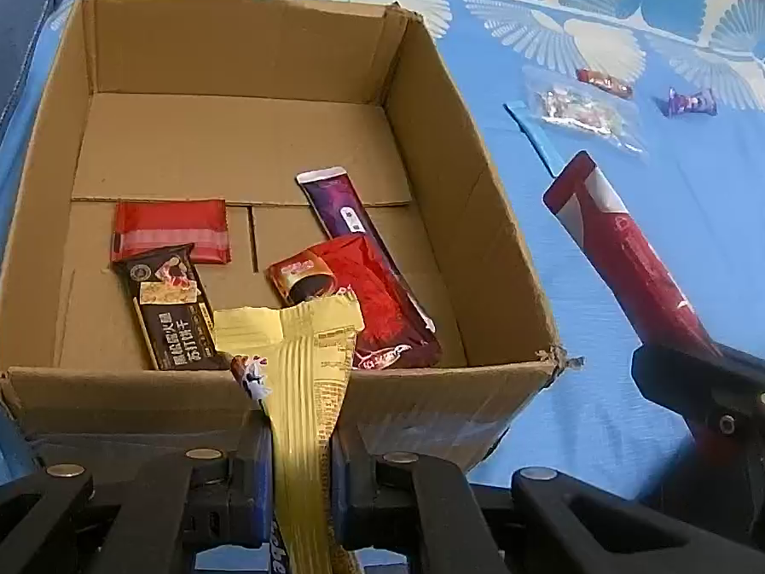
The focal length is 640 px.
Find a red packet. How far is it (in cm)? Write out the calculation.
Location: (142, 228)
Opposite edges: (113, 231), (228, 231)
Size in pixels = 228 - 113 = 115 px
True size ≈ 8.2 cm
Distance from the camera = focal length · true size / size in pixels = 640 · 8.2 / 115 = 45.6 cm
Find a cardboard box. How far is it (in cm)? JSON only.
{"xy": [171, 96], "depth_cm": 53.5}
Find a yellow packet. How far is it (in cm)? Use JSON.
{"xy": [289, 358], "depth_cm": 14.4}
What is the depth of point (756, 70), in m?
0.81
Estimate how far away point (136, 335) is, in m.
0.39
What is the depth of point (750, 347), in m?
0.48
